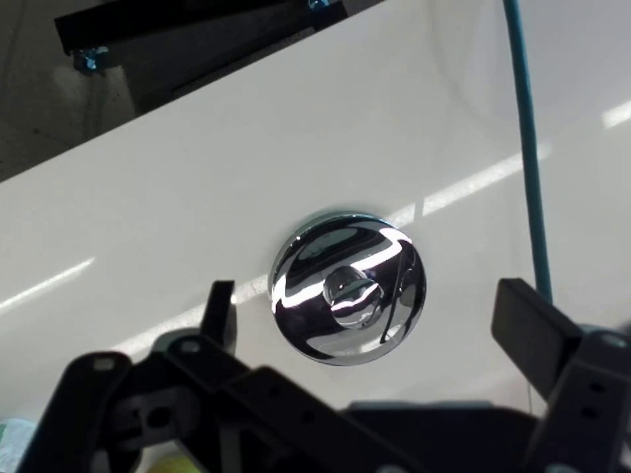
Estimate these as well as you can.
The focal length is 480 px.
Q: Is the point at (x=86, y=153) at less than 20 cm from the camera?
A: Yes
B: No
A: B
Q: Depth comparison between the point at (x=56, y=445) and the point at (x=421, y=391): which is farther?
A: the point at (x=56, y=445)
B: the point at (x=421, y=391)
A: B
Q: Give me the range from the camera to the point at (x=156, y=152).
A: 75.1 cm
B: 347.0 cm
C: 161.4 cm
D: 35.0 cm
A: D
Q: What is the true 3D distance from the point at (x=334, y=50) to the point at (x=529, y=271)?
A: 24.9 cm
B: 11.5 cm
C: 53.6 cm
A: A
